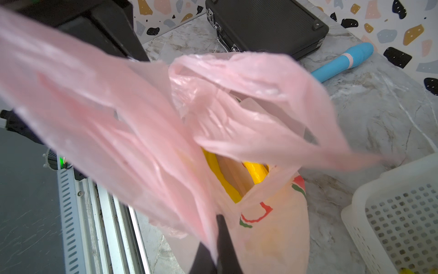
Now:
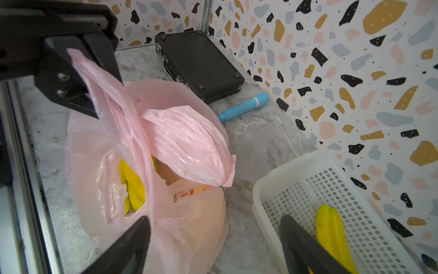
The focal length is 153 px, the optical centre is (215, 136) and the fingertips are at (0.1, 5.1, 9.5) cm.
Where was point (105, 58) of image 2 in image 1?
[123, 35]
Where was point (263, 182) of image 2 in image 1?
[371, 189]
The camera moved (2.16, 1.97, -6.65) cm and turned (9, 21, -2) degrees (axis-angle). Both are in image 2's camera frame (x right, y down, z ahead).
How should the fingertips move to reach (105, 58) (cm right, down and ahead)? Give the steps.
In image 1: (123, 35)
Lens distortion: small
With the camera's turn undone = (123, 35) rotated by (-9, -21, 2) degrees = (43, 34)
Parallax in x = 43 - 105 = -62 px
Pixels from centre = 43 - 215 = -172 px
Depth = (focal length * move right - pixels from centre * move ahead) / parallax = (153 * 2.16 - (-172) * (-6.65)) / (-62) = (330.48 - 1143.8) / (-62) = -813.32 / (-62) = 13.1 cm
Right of the camera: about -9.4 cm
Down from the camera: about -6.2 cm
Offset = (right, down, depth) - fingertips = (-9.4, -6.2, 13.1) - (0.1, 5.1, 9.5) = (-9.5, -11.3, 3.6) cm
Between the fingers? no
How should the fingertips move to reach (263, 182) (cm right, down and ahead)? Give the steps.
In image 1: (371, 189)
Lens distortion: small
With the camera's turn undone = (371, 189) rotated by (-9, -21, 2) degrees = (289, 205)
Parallax in x = 289 - 263 = 26 px
Pixels from centre = 289 - 215 = 74 px
Depth = (focal length * move right - pixels from centre * move ahead) / parallax = (153 * 2.16 - 74 * (-6.65)) / 26 = (330.48 - (-492.1)) / 26 = 822.58 / 26 = 31.6 cm
Right of the camera: about 9.9 cm
Down from the camera: about 8.8 cm
Offset = (right, down, depth) - fingertips = (9.9, 8.8, 31.6) - (0.1, 5.1, 9.5) = (9.8, 3.7, 22.1) cm
Between the fingers? no
